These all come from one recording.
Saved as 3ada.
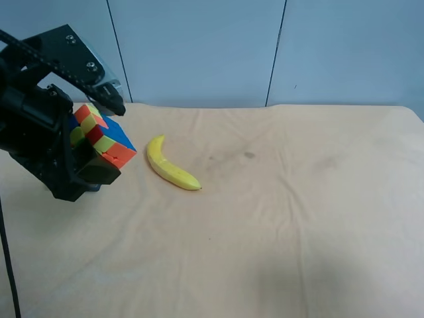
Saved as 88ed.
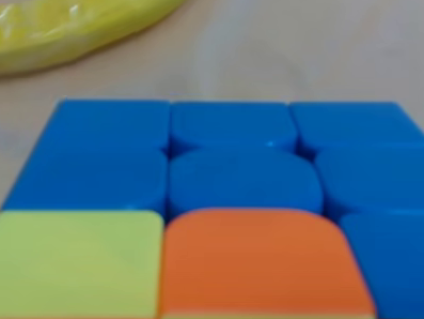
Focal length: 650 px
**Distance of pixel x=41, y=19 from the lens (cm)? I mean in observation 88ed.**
33.4 cm

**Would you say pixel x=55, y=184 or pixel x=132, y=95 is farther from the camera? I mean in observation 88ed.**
pixel x=132, y=95

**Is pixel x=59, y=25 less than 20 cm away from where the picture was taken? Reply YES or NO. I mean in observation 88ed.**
NO

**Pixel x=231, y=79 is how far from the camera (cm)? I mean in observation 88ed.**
35.2 cm

